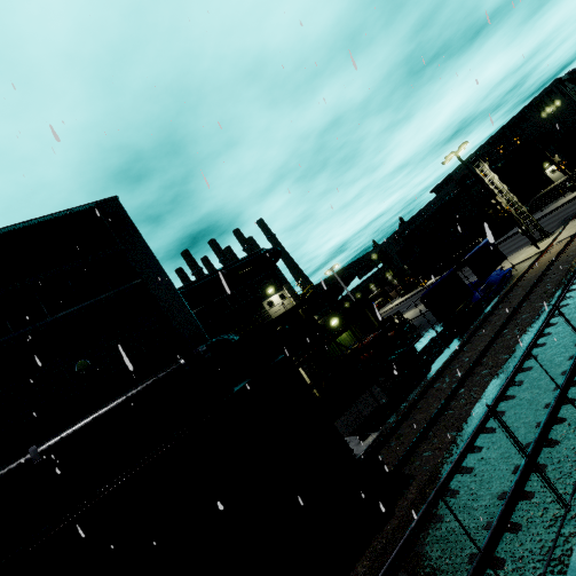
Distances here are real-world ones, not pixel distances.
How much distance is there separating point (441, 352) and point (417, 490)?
11.5 m

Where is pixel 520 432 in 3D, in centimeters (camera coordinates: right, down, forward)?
(584, 359, 937)

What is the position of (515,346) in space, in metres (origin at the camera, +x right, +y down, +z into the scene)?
(9.05, 2.27, 14.61)

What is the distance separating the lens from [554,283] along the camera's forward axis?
59.8 feet

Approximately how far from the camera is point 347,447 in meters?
10.3

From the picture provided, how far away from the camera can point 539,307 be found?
54.6 feet

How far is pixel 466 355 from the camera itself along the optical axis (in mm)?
17057

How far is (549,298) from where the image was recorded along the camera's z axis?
55.5ft

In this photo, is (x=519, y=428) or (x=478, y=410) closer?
(x=519, y=428)

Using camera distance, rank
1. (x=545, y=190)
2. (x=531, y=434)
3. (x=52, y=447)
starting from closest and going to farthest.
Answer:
1. (x=531, y=434)
2. (x=52, y=447)
3. (x=545, y=190)

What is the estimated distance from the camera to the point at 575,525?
6370 millimetres

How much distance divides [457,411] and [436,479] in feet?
11.0

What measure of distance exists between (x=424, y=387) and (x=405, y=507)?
7.98 metres

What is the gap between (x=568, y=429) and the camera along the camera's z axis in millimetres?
8301

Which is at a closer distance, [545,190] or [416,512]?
[416,512]

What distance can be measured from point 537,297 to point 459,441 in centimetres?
1071

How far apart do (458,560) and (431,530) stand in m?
1.23

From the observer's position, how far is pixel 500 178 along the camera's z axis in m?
60.7

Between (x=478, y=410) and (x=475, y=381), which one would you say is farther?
(x=475, y=381)

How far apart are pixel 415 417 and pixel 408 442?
70.2 inches

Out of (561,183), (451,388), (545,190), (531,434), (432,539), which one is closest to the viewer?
(432,539)

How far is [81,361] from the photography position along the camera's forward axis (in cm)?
1312

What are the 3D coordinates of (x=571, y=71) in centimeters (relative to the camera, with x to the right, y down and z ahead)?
(5567, -4245, 6901)
